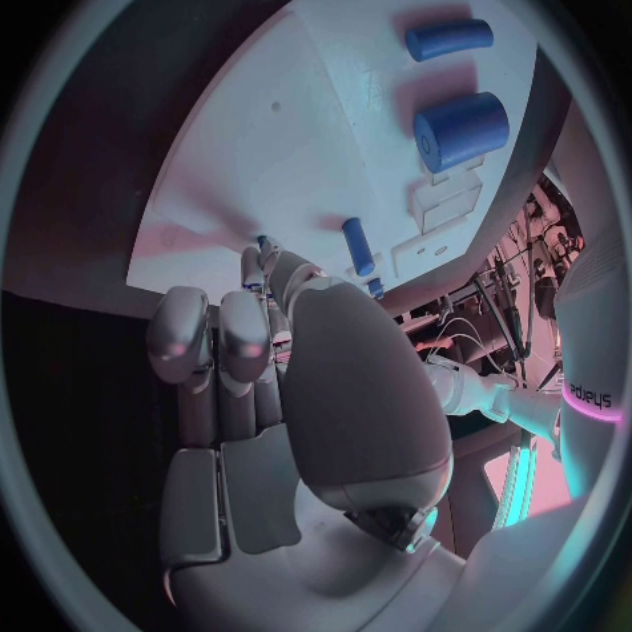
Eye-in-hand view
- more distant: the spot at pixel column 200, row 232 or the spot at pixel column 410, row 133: the spot at pixel column 200, row 232
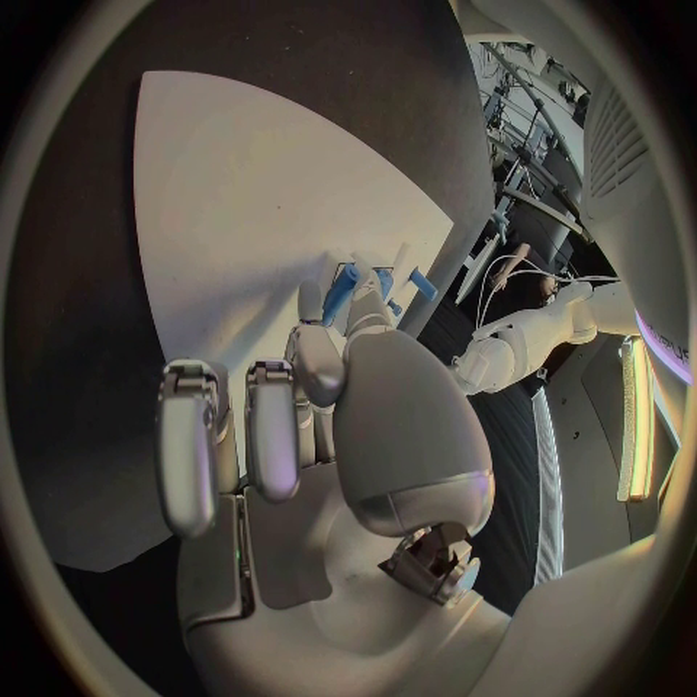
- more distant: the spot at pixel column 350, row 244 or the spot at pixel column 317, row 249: the spot at pixel column 350, row 244
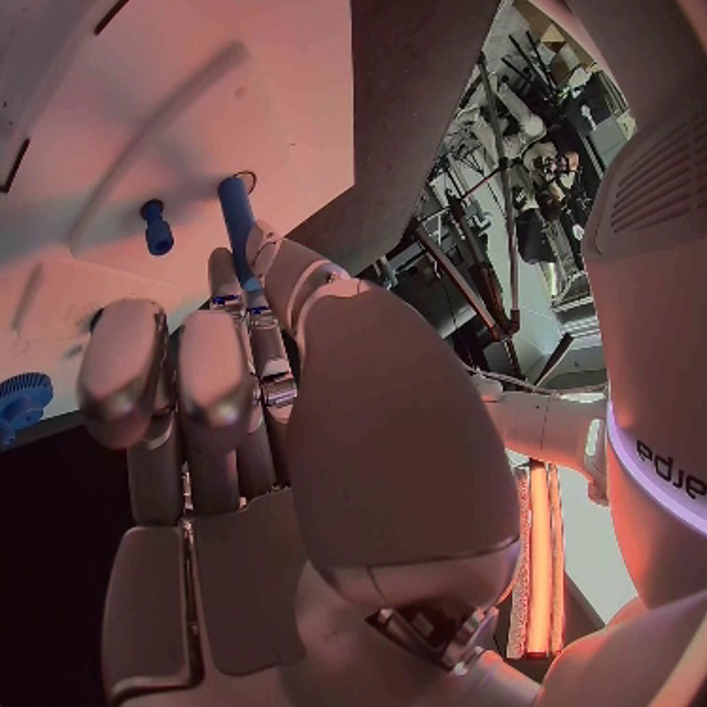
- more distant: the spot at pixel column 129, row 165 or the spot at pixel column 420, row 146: the spot at pixel column 420, row 146
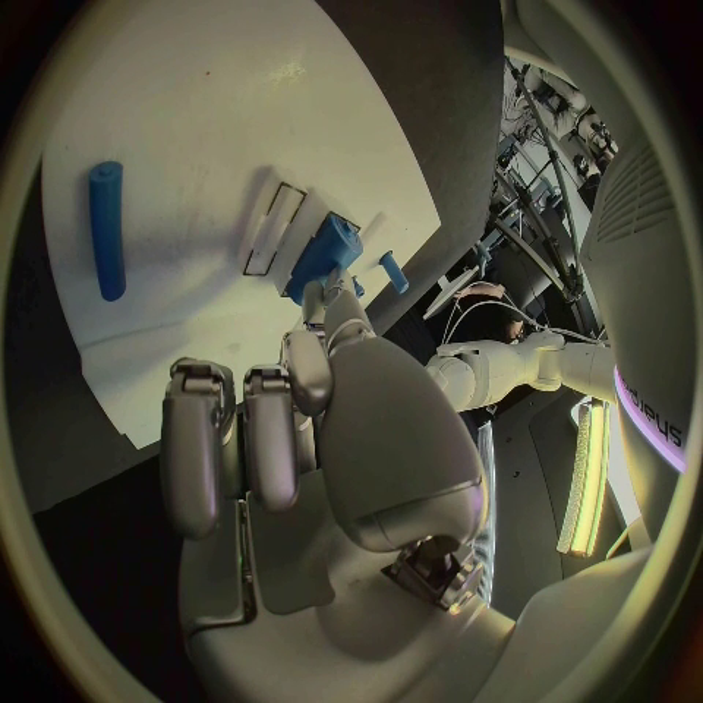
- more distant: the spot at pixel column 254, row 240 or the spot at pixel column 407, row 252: the spot at pixel column 407, row 252
